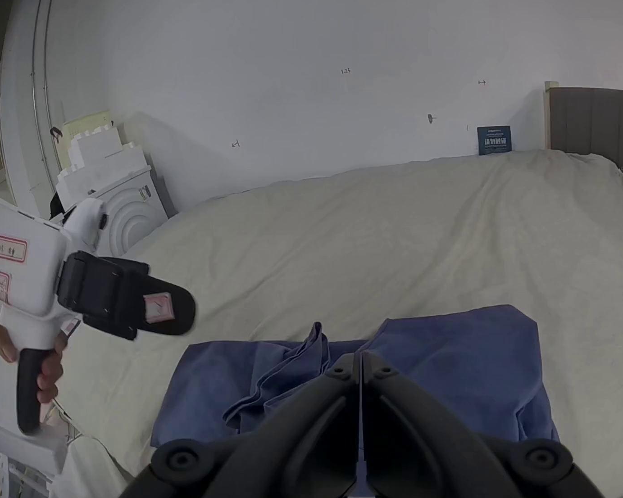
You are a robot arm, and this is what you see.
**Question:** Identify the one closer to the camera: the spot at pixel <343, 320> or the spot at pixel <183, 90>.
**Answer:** It looks like the spot at pixel <343, 320> is nearer.

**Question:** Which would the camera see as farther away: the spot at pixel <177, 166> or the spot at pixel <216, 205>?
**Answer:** The spot at pixel <177, 166>, I'd say.

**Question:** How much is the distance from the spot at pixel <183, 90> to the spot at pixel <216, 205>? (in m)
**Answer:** Roughly 0.750 m.

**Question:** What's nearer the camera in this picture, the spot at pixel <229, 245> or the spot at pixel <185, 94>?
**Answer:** The spot at pixel <229, 245>, it seems.

